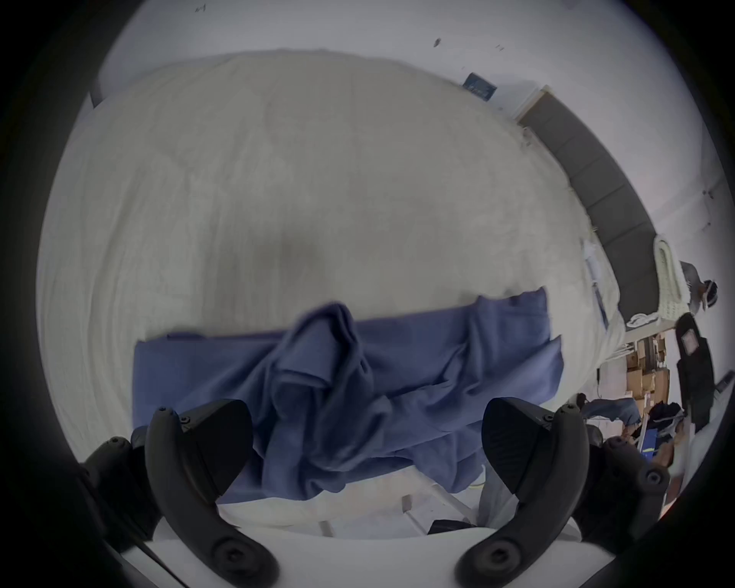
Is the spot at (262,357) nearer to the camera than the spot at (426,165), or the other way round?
the spot at (262,357)
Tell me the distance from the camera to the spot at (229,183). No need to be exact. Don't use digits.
one hundred seventy-one millimetres
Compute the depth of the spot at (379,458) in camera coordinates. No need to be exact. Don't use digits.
one hundred fifty-three millimetres
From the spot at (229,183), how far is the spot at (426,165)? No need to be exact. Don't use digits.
two hundred fifty-six millimetres
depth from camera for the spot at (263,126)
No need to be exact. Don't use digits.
two hundred five millimetres
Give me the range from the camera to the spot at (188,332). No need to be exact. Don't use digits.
one hundred thirty millimetres
